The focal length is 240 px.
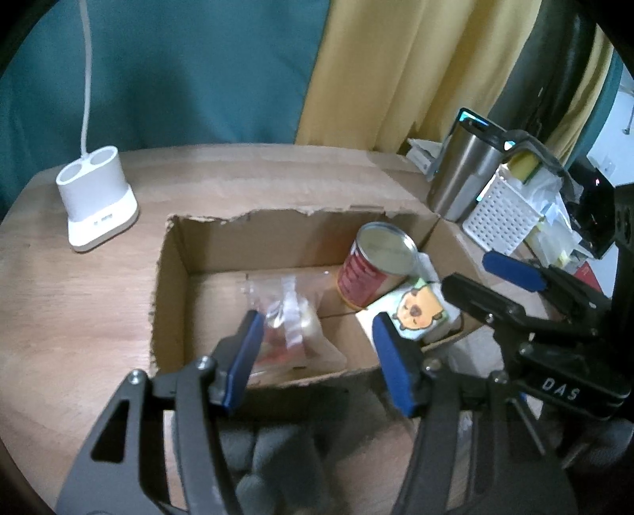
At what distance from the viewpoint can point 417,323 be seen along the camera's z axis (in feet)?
0.555

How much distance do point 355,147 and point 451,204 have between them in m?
0.231

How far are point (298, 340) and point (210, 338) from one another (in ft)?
0.249

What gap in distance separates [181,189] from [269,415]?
287 millimetres

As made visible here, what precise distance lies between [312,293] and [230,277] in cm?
8.1

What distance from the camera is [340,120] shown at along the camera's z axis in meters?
0.394

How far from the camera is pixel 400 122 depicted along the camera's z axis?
436 mm

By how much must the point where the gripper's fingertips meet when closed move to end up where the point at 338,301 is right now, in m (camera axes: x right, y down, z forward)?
(0.022, 0.006, 0.087)

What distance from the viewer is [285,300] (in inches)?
6.26

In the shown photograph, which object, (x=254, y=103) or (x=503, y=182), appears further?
(x=254, y=103)

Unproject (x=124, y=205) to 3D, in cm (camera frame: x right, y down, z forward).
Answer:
(-23.2, -6.2, 22.2)

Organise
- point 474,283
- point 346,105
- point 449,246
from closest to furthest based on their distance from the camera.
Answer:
point 474,283 → point 449,246 → point 346,105

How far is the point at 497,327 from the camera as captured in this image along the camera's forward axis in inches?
3.73

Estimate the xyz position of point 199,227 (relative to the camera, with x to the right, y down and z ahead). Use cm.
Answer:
(-8.7, -2.2, 16.7)

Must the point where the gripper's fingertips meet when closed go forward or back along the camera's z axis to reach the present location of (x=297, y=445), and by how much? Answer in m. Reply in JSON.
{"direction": "back", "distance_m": 0.024}

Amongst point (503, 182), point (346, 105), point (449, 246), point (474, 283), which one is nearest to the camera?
point (474, 283)

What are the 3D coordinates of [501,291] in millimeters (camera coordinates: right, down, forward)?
(277, 51, 279)

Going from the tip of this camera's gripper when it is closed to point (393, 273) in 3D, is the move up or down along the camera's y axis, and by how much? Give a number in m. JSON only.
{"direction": "up", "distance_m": 0.022}

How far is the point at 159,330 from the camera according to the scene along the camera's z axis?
115mm

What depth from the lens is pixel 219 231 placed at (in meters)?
0.175

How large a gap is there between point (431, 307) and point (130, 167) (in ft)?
1.467

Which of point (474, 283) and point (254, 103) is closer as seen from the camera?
point (474, 283)

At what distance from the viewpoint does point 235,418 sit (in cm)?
11.2

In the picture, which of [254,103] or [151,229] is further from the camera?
[254,103]

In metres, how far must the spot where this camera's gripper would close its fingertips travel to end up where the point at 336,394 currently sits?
0.054

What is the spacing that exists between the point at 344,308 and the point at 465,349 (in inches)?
5.72

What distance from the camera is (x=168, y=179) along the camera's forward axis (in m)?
0.287
